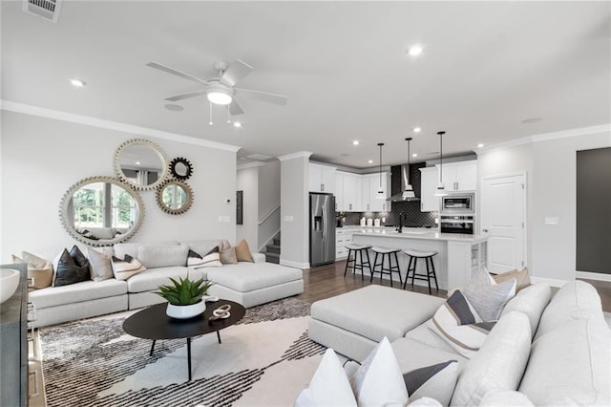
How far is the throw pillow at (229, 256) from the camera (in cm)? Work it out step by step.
Opposite edges: (230, 245), (230, 264)
Physical span ≈ 30.5 cm
Apparent span = 264 - 245 = 19 px
Focal length ≈ 290 px
Depth = focal length * physical span / apparent span = 290 * 30.5 / 19 = 465.5 cm
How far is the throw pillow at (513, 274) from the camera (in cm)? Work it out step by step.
Opposite edges: (495, 281), (529, 271)
Physical span ≈ 26.8 cm
Apparent span = sqrt((529 - 495)^2 + (281 - 271)^2) = 35 px
Depth = focal length * physical span / apparent span = 290 * 26.8 / 35 = 222.1 cm
